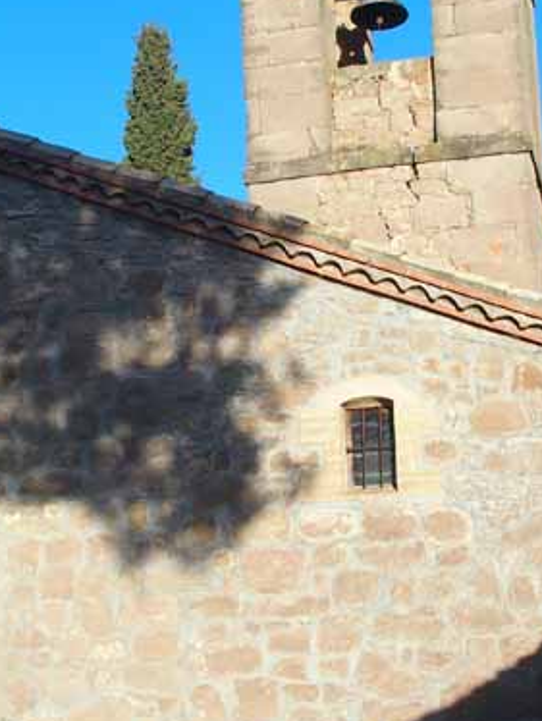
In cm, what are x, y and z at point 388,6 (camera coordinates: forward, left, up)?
(1570, -124, 374)

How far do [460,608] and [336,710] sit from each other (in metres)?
1.21

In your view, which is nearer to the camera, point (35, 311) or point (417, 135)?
point (35, 311)

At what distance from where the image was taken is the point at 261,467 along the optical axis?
1196 centimetres

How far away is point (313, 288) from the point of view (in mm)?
12090

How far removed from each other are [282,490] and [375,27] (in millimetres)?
6414

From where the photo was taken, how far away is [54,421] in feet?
40.9

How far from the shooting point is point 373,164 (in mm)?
15623

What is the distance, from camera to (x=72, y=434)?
488 inches

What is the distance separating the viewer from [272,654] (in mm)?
11643

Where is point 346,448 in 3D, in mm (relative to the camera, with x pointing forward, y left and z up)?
(11823, -587, -684)

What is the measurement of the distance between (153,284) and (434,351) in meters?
2.46

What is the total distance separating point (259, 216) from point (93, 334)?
1737 mm

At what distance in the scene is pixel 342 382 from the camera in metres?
11.9

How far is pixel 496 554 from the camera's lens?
11.3 meters

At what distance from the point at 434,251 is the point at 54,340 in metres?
4.61

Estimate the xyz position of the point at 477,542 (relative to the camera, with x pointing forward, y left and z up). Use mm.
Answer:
(11355, -1543, -1360)

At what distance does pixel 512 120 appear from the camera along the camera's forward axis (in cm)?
1529

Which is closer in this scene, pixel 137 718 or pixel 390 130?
pixel 137 718

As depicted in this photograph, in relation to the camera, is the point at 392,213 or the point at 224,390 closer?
the point at 224,390

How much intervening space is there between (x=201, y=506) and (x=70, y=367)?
1.66 metres
